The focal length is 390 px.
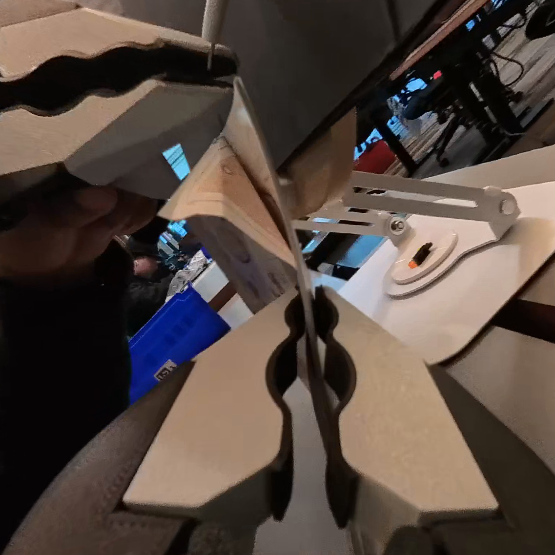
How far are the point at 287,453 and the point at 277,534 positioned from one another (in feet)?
0.61

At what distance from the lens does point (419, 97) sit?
9.232 feet

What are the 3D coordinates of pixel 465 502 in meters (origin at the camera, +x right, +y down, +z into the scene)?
(0.031, 0.037, 0.058)

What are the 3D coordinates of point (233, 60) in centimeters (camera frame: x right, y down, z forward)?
(-1.4, -7.1, 14.4)

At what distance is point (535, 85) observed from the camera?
2.75 m

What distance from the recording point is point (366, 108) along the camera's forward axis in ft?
8.71

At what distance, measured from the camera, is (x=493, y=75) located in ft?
7.24

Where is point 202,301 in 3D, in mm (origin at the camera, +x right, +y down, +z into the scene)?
(-126, 50, 701)

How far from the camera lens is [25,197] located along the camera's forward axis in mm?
156

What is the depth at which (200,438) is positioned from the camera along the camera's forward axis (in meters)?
0.07

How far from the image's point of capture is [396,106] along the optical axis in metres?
3.60

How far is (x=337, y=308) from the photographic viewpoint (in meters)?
0.12

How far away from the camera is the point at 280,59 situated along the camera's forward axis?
0.419 ft
